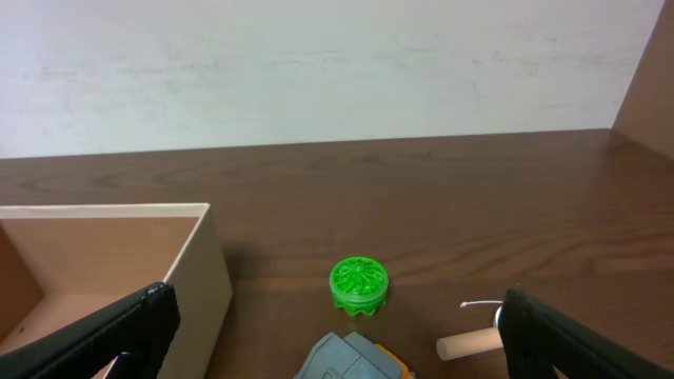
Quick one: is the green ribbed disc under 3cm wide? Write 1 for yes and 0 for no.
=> 0
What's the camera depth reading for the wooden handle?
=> 25.3cm
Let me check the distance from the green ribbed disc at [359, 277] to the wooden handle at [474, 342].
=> 10.1cm
